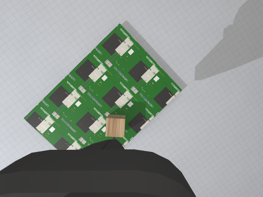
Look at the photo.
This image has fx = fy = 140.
The book near [104, 93] and the spot at [19, 36] are 16 centimetres apart.
The distance between the lens and the book near [104, 93] is 21 centimetres.
A straight line from the block near [115, 126] to the spot at [256, 147] would be 25 centimetres long.
The distance between the camera and the block near [115, 126] comes out to 19 centimetres.
The spot at [44, 134] is at a depth of 22 centimetres.
The estimated depth of the spot at [256, 147] from the camera is 24 centimetres.
The spot at [19, 36] sits 21 centimetres from the camera.
From the lens, the spot at [0, 50] is about 21 centimetres away.
